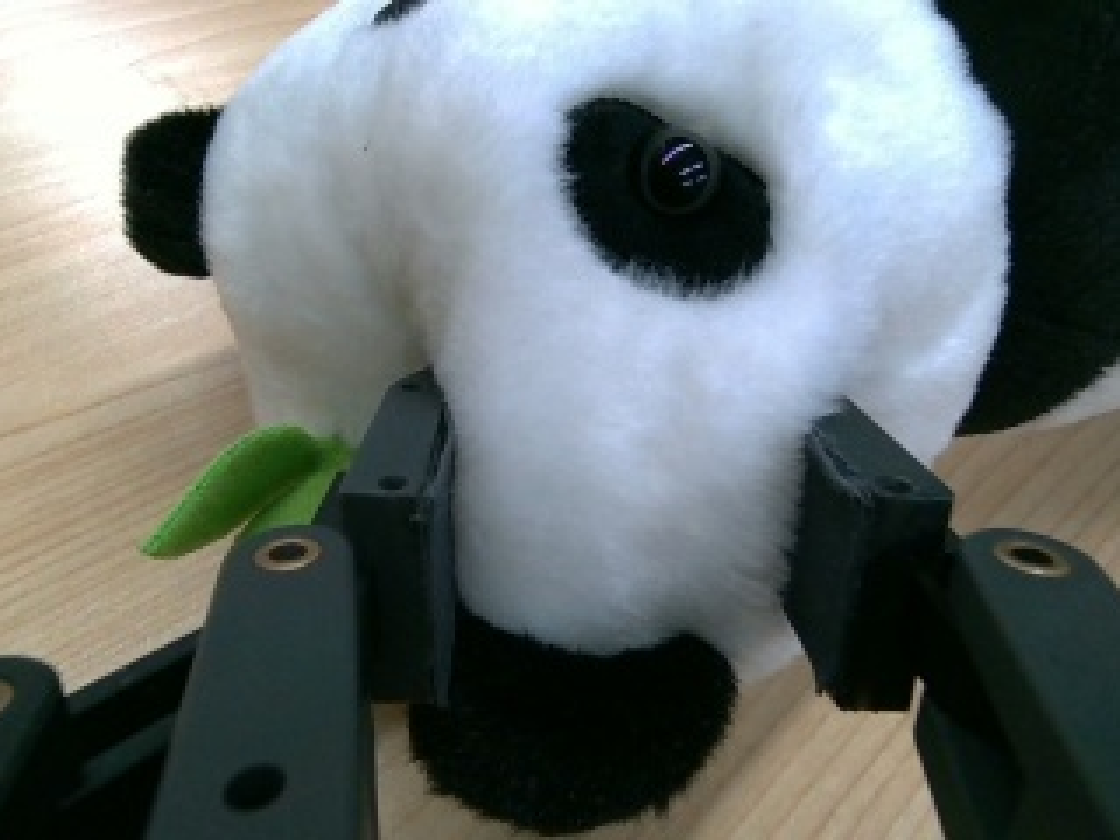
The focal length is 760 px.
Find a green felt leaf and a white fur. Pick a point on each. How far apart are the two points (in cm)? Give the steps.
Green felt leaf: at (267, 481), depth ≈ 10.7 cm
White fur: at (404, 257), depth ≈ 9.6 cm
Gap in the image plane ≈ 3.6 cm
Depth gap = 10.7 − 9.6 = 1.1 cm
Distance = √(gap in the image plane² + depth gap²) = √(3.6² + 1.1²) = 3.8 cm
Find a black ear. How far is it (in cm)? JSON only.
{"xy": [169, 141], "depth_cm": 10.5}
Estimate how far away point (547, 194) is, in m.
0.091
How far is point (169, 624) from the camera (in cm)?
13.5
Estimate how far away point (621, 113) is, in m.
0.091
